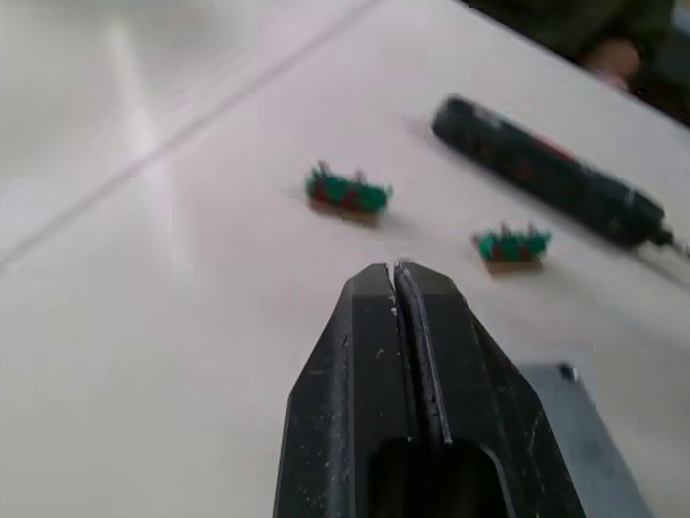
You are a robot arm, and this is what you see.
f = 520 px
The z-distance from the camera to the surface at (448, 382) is 6 cm.
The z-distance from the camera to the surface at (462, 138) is 37 cm.
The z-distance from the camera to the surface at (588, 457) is 23 cm.
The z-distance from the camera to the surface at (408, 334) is 7 cm.
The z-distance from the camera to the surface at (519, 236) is 31 cm.
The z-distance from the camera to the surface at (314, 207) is 29 cm.
